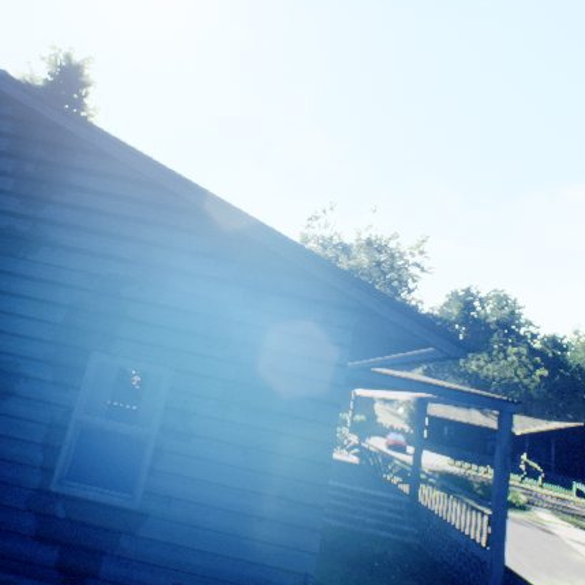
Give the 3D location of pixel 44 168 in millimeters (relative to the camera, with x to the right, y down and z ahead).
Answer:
(-3400, -1703, 5659)

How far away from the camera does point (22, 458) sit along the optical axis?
496cm

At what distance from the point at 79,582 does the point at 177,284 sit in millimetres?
3464

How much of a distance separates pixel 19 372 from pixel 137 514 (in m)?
2.18

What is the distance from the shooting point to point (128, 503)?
498 cm

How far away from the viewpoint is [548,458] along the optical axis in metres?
54.1

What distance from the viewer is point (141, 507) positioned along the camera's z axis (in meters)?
5.00

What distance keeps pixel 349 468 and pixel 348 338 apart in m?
15.4

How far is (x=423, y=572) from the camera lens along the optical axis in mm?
11416

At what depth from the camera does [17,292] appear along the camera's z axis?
531cm

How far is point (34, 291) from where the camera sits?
17.5 ft

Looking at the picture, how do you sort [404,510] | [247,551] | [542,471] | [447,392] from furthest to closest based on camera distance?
[542,471] → [404,510] → [447,392] → [247,551]

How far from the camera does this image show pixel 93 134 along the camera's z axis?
528 cm

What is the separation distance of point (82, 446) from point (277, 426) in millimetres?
8881

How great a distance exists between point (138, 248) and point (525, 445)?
182ft

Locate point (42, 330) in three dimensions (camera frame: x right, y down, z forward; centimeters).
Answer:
(-311, 47, 525)

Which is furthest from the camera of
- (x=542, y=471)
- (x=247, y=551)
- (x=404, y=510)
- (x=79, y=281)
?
(x=542, y=471)

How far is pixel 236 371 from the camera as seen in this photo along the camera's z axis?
5406 millimetres

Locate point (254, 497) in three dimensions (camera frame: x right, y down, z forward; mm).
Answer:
(-455, 2344, 5153)

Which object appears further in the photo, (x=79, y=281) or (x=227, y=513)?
(x=79, y=281)

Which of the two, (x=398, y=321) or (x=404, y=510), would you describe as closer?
(x=398, y=321)

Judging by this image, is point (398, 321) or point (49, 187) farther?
point (49, 187)

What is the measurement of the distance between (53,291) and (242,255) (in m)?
2.44
